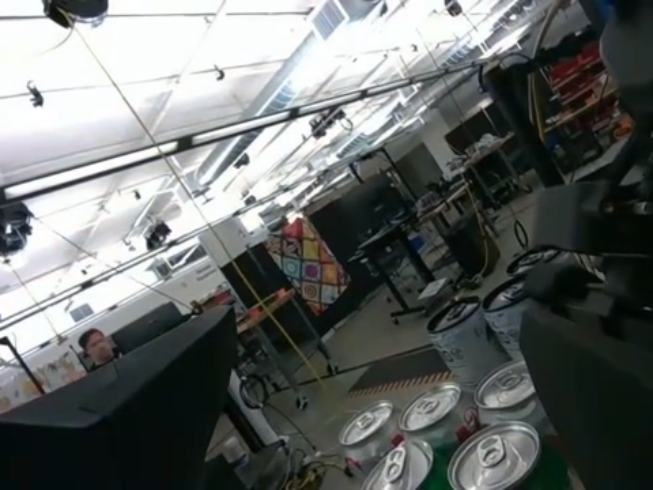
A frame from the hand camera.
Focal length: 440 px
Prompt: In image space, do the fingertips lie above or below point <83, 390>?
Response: above

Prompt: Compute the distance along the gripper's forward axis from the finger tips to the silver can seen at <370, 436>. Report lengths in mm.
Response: 179 millimeters

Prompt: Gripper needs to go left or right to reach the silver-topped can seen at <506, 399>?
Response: right

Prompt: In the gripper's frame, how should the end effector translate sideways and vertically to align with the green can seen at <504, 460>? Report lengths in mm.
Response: right 73 millimeters, down 121 millimeters

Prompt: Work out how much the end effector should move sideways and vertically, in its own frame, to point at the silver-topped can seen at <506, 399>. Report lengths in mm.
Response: right 94 millimeters, down 128 millimeters

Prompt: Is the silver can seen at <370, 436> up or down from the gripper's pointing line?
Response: down

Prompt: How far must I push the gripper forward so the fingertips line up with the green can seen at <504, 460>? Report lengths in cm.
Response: 7.6 centimeters

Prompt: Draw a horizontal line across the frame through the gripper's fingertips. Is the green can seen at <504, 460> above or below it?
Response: below

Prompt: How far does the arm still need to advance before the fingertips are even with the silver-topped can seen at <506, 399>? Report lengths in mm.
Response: 131 millimeters

